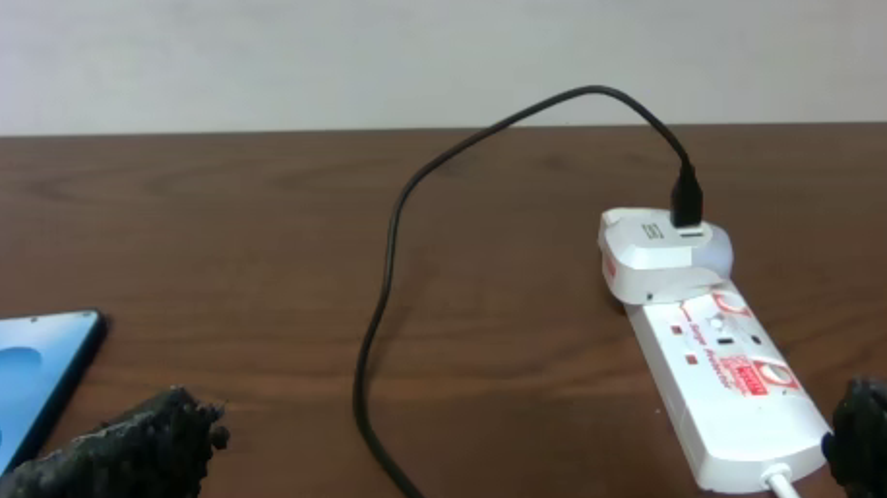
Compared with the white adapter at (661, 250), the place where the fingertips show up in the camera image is lower.
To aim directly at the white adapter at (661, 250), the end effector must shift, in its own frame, down.
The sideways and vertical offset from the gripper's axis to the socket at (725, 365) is 107 mm to the right and 124 mm down.
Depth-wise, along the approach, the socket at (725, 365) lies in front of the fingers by 182 mm.
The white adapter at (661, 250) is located 263 mm from the end effector's fingertips.
